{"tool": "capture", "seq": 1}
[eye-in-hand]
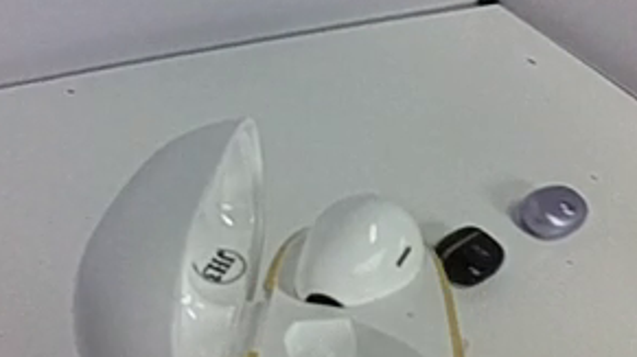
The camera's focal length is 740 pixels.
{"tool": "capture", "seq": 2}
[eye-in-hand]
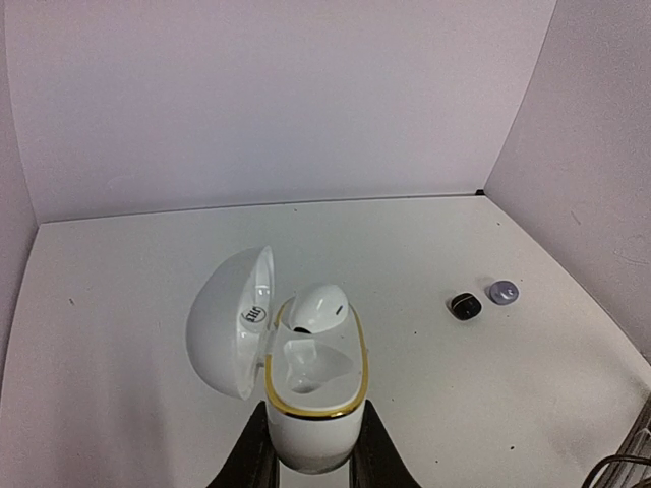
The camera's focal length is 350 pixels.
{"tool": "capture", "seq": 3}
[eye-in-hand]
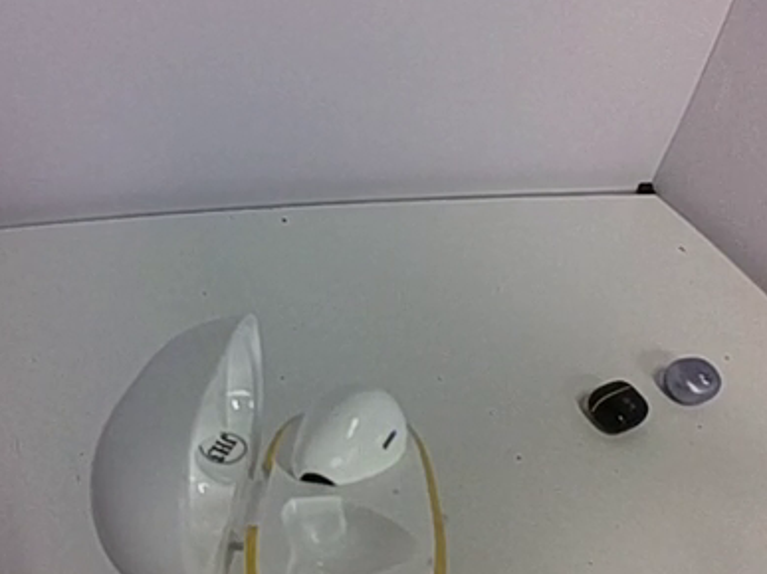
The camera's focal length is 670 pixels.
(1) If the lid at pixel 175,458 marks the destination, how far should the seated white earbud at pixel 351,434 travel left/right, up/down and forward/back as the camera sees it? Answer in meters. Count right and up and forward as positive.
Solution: (-0.022, -0.002, -0.007)
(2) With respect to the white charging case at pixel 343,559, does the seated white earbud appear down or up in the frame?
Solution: up
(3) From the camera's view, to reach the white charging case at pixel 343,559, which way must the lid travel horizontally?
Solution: right
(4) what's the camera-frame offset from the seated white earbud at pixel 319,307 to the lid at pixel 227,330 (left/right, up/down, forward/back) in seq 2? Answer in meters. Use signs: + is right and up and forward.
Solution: (-0.022, -0.005, -0.007)
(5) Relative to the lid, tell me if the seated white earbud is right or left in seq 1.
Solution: right
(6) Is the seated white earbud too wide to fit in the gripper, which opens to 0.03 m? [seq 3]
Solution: no
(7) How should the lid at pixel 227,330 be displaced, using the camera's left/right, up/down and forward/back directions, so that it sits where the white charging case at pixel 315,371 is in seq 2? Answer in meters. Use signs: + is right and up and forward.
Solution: (+0.021, -0.007, -0.008)
